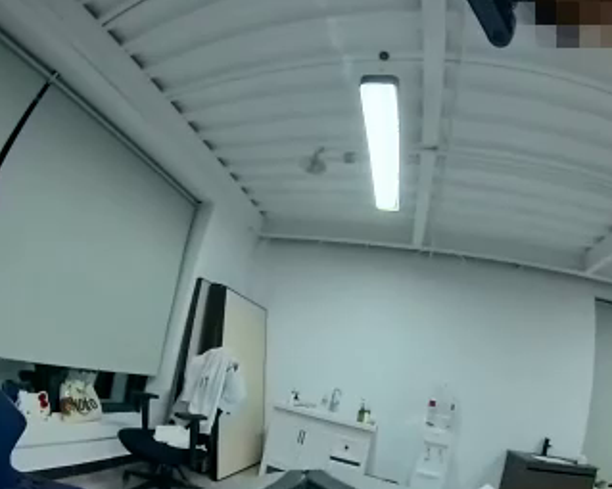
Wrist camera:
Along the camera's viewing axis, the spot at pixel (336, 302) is three hundred fifty centimetres out.
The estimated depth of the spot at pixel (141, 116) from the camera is two hundred twenty centimetres.
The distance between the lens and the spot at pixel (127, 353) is two hundred twenty-eight centimetres.
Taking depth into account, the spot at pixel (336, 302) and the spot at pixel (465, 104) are two hundred forty-five centimetres apart.
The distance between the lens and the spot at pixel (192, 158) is two hundred eighty-one centimetres.
